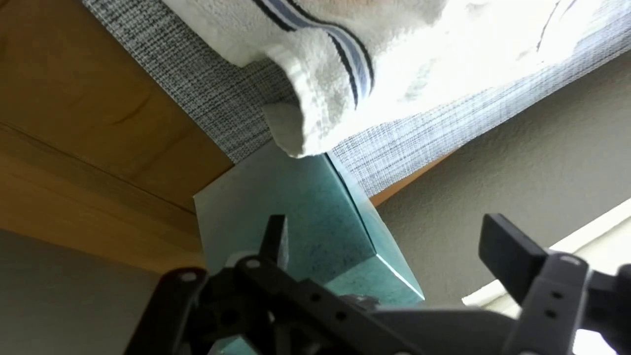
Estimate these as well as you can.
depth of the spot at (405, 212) 47.8 centimeters
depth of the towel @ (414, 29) 23.9 centimeters
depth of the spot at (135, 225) 29.4 centimeters
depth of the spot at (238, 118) 25.7 centimeters
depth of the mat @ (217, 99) 24.0 centimeters
